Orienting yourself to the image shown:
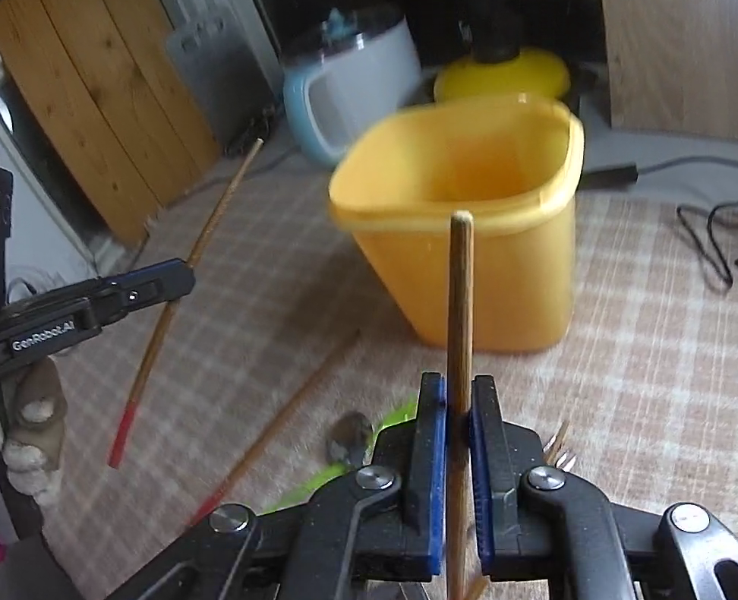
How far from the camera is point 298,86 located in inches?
19.09

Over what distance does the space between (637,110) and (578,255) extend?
0.212 m

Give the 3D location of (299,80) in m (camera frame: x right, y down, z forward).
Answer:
(-0.086, -0.243, 0.484)

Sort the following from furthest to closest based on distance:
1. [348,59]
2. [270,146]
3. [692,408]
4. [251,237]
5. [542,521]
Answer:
[270,146] > [251,237] > [348,59] > [692,408] > [542,521]

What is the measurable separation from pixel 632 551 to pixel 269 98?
0.888 meters

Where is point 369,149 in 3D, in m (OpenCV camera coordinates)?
(-0.001, -0.100, 0.301)

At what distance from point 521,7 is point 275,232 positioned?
43.0 cm

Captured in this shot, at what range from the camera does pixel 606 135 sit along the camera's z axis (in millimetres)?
441

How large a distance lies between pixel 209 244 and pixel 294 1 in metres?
0.446

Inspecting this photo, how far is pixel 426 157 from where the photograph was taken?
12.51 inches

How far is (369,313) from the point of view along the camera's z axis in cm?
39.7

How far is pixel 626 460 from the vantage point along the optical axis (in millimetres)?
237

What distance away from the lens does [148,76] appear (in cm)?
62.0

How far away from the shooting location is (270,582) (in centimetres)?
7.0

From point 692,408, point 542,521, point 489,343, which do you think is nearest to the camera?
point 542,521

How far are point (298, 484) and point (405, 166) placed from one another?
0.781 ft

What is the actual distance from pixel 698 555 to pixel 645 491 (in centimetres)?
21.3

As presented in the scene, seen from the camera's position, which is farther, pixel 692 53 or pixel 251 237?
pixel 251 237

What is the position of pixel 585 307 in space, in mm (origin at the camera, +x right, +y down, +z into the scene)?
(158, 7, 318)

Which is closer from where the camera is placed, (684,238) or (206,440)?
(684,238)

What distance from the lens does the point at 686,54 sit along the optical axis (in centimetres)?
33.7

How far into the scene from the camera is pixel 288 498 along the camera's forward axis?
30.9cm

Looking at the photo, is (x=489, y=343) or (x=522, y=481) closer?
(x=522, y=481)
